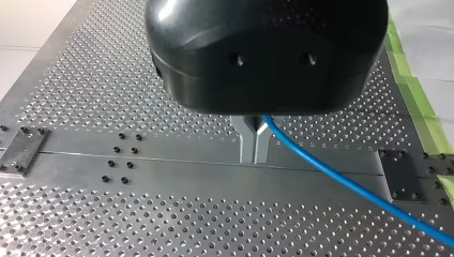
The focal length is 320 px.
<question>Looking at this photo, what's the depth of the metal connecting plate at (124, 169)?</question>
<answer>530 millimeters</answer>
